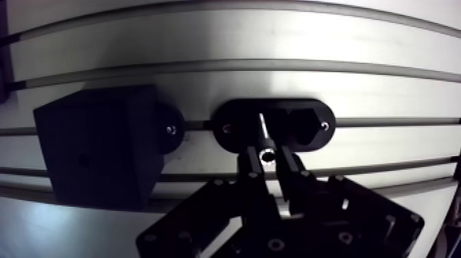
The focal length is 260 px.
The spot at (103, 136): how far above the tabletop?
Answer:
Its height is 6.8 cm.
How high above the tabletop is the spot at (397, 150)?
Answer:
It's 0.0 cm up.
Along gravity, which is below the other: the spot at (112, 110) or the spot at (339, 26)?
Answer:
The spot at (339, 26) is lower.
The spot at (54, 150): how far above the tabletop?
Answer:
Its height is 6.9 cm.
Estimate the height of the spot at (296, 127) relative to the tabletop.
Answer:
Its height is 2.9 cm.
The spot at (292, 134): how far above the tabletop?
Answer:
Its height is 2.7 cm.
